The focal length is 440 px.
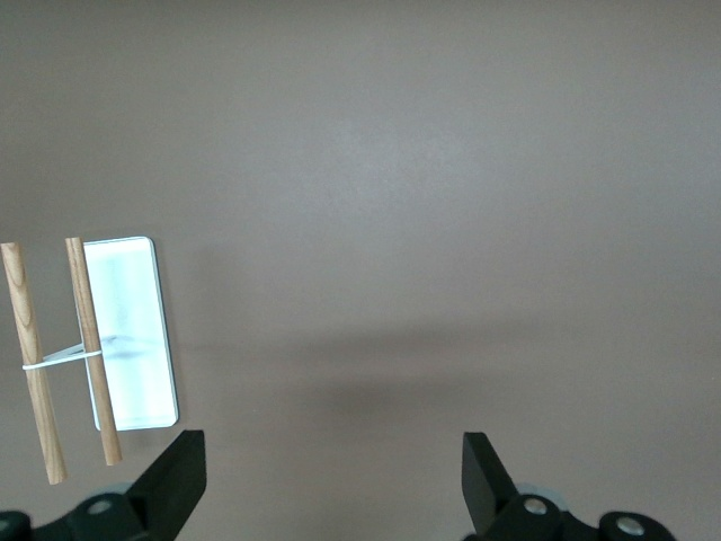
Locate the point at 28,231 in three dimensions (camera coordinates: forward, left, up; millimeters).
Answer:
(540, 418, 55)

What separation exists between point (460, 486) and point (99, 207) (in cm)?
56.6

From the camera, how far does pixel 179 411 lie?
554 millimetres

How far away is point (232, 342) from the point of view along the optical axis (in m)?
0.541

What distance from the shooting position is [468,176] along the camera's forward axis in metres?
0.506

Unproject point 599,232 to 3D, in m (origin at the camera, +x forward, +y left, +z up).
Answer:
(0.505, -0.274, 0.050)

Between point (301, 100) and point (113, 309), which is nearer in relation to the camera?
point (301, 100)

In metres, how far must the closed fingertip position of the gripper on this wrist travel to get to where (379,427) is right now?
0.401

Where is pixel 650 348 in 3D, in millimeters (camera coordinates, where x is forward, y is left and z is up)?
(516, -342, -88)

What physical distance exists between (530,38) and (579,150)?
13.7 centimetres

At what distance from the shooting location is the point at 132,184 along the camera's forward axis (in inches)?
20.73

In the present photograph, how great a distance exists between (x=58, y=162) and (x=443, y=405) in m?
0.557

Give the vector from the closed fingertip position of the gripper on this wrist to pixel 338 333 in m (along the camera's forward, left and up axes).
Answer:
(0.369, 0.021, -0.008)

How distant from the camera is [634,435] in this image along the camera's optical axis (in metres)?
0.528

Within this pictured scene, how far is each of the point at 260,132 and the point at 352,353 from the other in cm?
28.5

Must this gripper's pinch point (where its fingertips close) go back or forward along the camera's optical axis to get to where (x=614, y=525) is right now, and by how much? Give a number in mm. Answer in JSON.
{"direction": "back", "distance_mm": 69}

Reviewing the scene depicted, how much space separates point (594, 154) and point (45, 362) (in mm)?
618

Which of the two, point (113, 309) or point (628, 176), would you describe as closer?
point (628, 176)

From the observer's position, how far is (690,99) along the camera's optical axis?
484mm

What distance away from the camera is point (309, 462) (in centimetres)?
55.3

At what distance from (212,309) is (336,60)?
13.00 inches

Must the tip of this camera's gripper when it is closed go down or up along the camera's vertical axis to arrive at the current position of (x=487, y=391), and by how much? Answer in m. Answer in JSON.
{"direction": "down", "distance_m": 0.080}

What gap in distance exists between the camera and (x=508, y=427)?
53.5 cm

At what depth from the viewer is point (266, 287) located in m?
0.532
